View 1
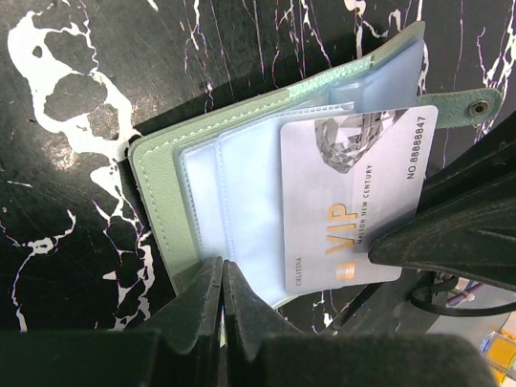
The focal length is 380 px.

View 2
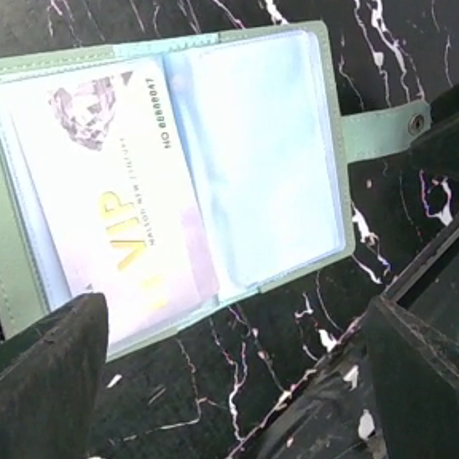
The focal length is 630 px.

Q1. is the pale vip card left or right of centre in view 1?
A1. right

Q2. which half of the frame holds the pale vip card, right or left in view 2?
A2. left

